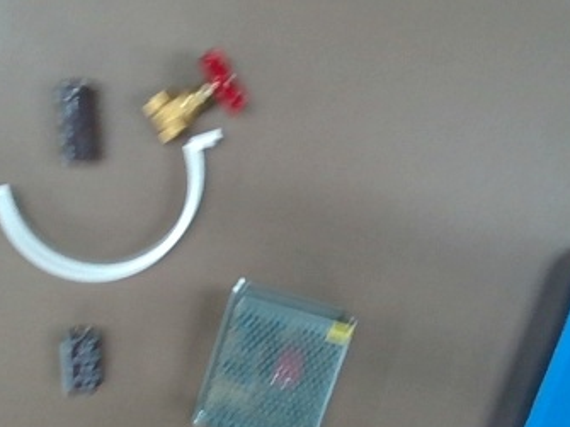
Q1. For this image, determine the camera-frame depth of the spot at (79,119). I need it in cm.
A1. Depth: 51.0 cm.

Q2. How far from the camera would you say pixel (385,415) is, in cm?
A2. About 60.6 cm.

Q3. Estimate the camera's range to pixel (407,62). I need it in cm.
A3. 56.7 cm, roughly.

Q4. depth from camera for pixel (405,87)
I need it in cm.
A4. I'd estimate 56.9 cm.

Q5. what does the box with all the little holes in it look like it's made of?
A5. it looks like it's made of thin, silvery metal.

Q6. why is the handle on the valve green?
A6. it's not green, it's red

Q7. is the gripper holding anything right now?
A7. nothing that i can see

